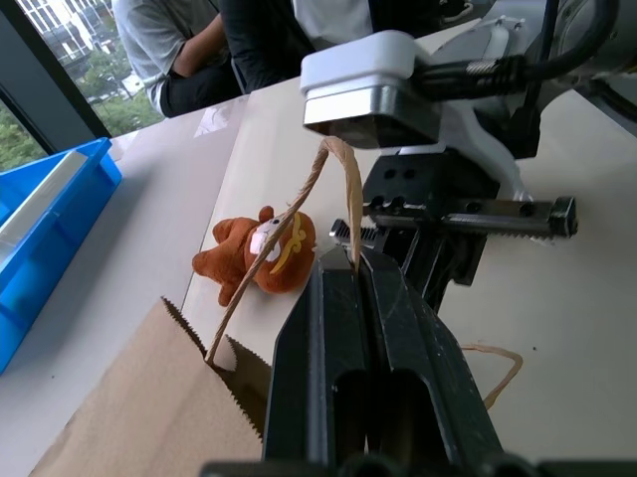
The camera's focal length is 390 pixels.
**Question:** Depth estimate for pixel x=509, y=52, please. Use centimeters.
**Answer:** It's roughly 18.3 centimetres from the lens.

**Question:** Find the distance between pixel x=591, y=32 and the camera. Use centimeters.
**Answer:** The camera is 11.8 centimetres from pixel x=591, y=32.

**Question:** What distance separates pixel x=359, y=67 from the camera, in centimeters?
**Answer:** Around 12.4 centimetres.

**Question:** Would you say pixel x=215, y=265 lies more than 40 centimetres from where the camera is?
**Answer:** No

**Question:** does pixel x=514, y=52 exceed 25 centimetres in distance from the camera
**Answer:** No

